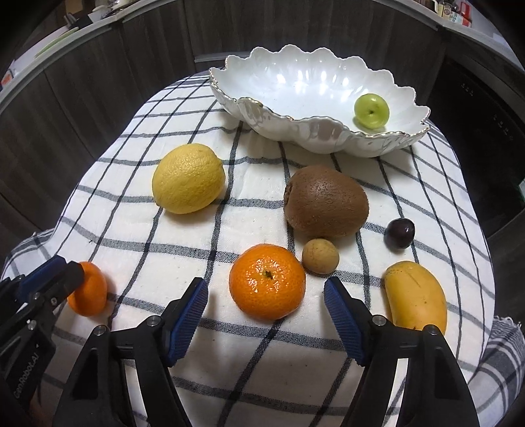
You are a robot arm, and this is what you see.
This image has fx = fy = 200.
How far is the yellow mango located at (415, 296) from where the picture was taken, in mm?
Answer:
about 104 millimetres
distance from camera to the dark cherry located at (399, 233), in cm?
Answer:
about 14.0 centimetres
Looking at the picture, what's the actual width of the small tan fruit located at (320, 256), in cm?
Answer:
about 2.7 centimetres
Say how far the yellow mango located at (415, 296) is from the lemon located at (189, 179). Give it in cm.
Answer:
about 17.8 centimetres
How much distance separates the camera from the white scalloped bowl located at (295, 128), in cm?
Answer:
about 14.8 centimetres
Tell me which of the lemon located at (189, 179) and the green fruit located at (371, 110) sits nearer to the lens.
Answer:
the lemon
